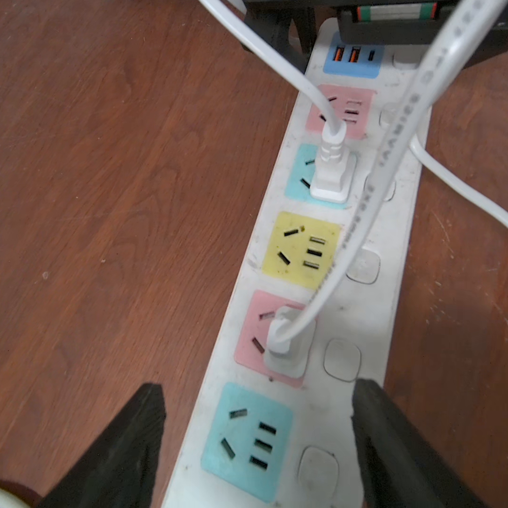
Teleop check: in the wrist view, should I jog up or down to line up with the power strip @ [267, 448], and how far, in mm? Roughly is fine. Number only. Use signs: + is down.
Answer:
+59
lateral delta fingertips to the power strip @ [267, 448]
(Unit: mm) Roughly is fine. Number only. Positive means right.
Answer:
+1
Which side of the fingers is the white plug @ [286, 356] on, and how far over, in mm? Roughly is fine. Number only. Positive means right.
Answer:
+10
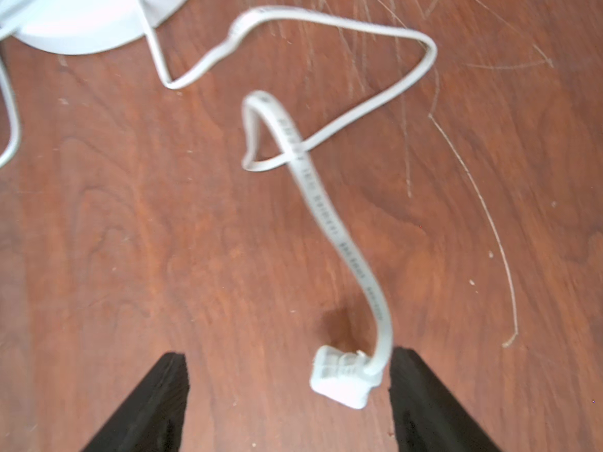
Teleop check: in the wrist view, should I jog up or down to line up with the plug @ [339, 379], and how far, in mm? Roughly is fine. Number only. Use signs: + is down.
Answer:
+56
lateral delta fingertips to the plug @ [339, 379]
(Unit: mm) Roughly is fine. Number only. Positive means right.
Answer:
+19
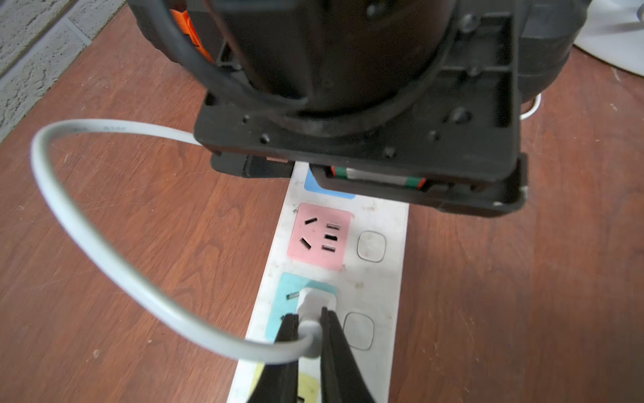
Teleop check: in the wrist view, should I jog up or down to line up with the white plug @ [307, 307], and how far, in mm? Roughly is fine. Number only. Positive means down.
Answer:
-8
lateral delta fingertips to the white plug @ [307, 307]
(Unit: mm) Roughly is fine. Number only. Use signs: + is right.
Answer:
-3
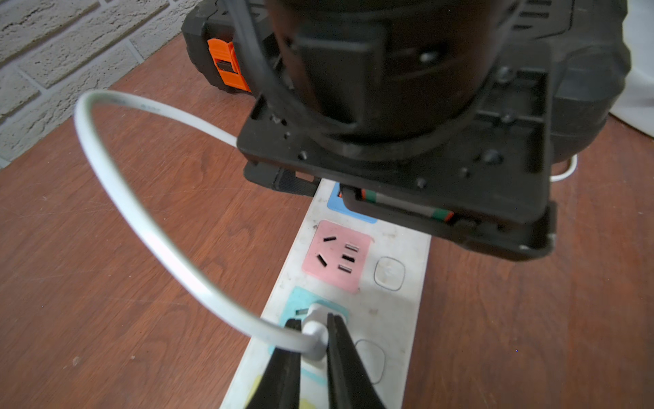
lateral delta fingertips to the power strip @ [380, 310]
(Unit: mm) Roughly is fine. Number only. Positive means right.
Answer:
+32
